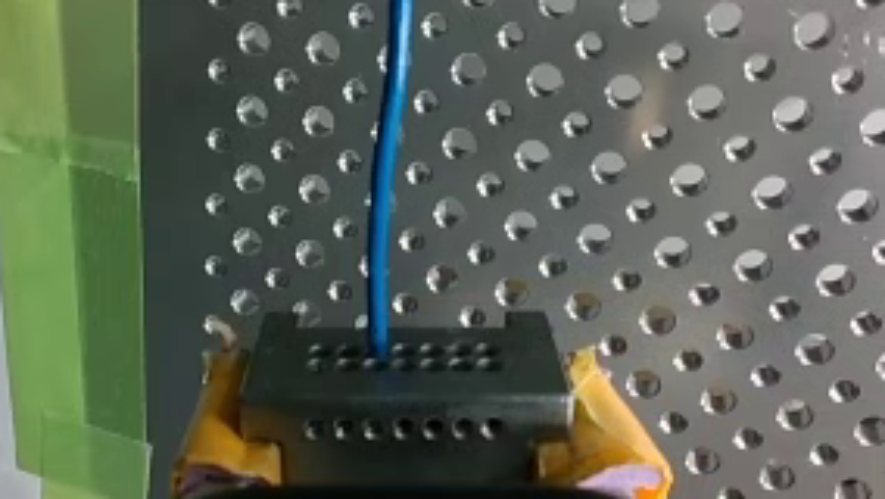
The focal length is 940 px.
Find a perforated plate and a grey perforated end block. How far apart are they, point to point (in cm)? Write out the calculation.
Perforated plate: pixel (724, 132), depth ~ 23.4 cm
Grey perforated end block: pixel (431, 416), depth ~ 11.3 cm
Gap across the image ~ 9.3 cm
Depth gap = 23.4 - 11.3 = 12.1 cm
Total distance = sqrt(gap across the image**2 + depth gap**2) = sqrt(9.3**2 + 12.1**2) = 15.3 cm
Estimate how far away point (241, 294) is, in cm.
28.9
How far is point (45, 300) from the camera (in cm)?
30.8
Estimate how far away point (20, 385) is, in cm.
32.4
